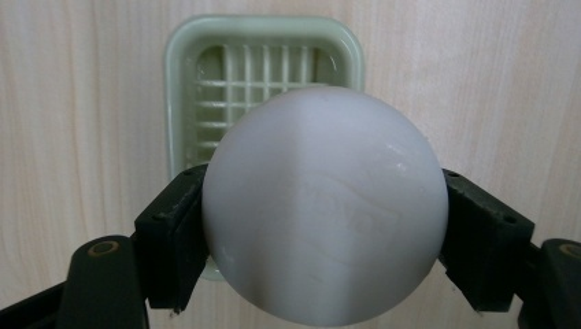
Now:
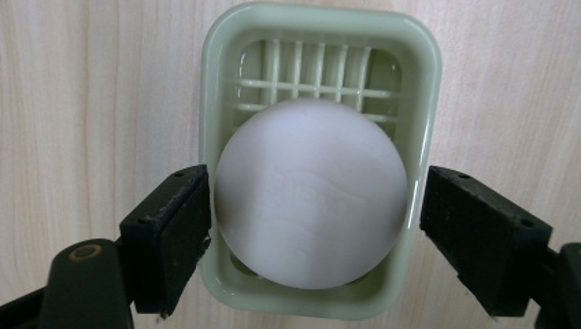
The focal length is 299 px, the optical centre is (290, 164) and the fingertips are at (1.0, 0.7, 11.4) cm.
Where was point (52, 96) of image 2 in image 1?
[44, 105]
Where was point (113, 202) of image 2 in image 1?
[102, 197]
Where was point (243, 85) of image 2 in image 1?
[204, 86]
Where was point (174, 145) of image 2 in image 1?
[152, 143]
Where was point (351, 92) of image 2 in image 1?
[296, 86]
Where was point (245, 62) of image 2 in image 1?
[204, 65]
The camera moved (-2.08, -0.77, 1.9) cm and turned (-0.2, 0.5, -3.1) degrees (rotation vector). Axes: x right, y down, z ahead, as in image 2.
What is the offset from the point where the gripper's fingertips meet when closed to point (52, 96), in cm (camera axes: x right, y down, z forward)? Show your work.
Match in image 1: (44, 105)
Lens distortion: small
Without the rotation = (44, 105) rotated by (0.2, -0.5, 3.1) degrees = (43, 90)
Parallax in x = 43 - 52 = -9 px, too small to triangulate
Estimated depth ~ 14.2 cm
Right of the camera ~ -11.5 cm
Down from the camera ~ -3.3 cm
Offset = (right, down, depth) - fingertips = (-11.5, -3.3, 14.2) - (1.0, 0.7, 11.4) = (-12.5, -4.0, 2.8) cm
If I closed now, would that point be between the fingertips? no
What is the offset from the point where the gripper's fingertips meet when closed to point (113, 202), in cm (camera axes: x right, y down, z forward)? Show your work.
Match in image 1: (102, 197)
Lens distortion: small
Without the rotation = (102, 197) rotated by (0.2, -0.5, 3.1) degrees = (97, 186)
Parallax in x = 97 - 113 = -16 px
Pixels from centre = 97 - 290 = -193 px
Depth = (focal length * move right - pixels from centre * move ahead) / parallax = (299 * (-2.08) - (-193) * 1.9) / (-16) = (-621.92 - (-366.7)) / (-16) = -255.22 / (-16) = 16.0 cm
Right of the camera ~ -9.7 cm
Down from the camera ~ 2.0 cm
Offset = (right, down, depth) - fingertips = (-9.7, 2.0, 16.0) - (1.0, 0.7, 11.4) = (-10.7, 1.3, 4.6) cm
If I closed now, would that point be between the fingertips? no
